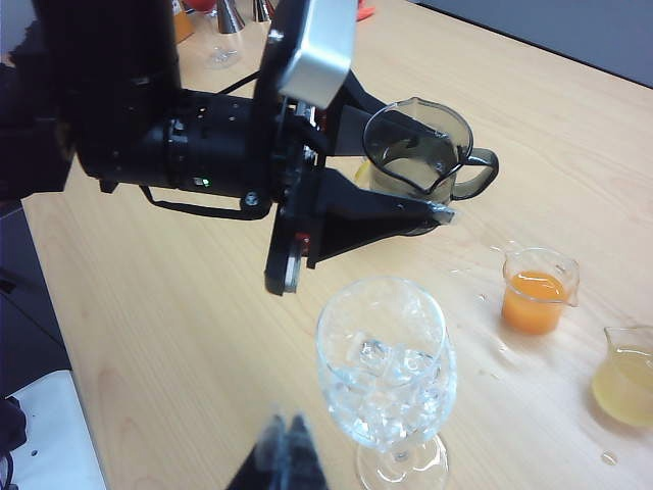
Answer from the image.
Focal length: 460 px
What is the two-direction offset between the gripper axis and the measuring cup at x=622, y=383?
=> Right by 227 mm / down by 196 mm.
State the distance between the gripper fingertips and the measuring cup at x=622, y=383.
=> ~355 mm.
